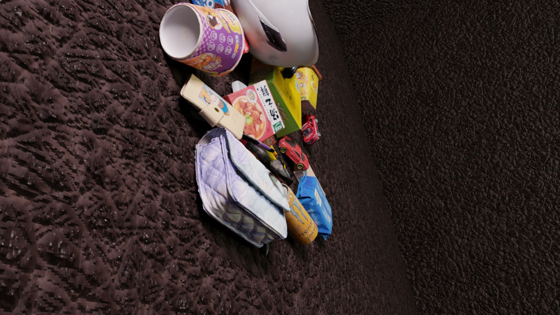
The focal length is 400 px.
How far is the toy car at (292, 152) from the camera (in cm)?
100.2
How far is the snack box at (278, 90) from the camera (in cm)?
100.2
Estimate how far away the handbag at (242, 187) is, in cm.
63.6
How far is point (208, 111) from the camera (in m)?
0.625
